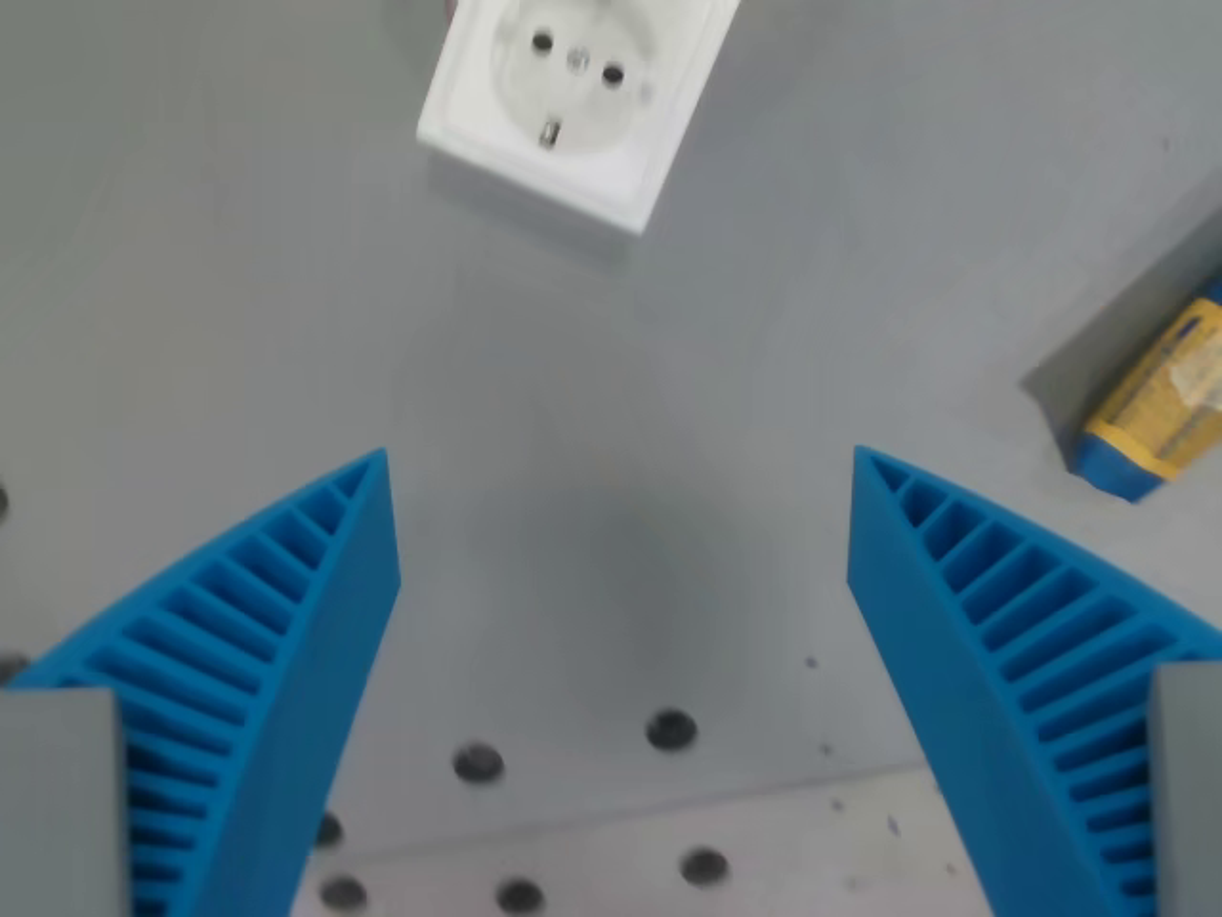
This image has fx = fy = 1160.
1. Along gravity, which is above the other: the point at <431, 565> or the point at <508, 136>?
It's the point at <508, 136>.
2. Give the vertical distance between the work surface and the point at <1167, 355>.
Its height is 2.3 cm.
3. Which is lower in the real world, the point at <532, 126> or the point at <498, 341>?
The point at <498, 341> is lower.
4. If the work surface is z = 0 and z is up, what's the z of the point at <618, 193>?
It's 4.8 cm up.
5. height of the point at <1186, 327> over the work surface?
It's 2.1 cm up.
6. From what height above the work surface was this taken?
The camera is at 34.2 cm.
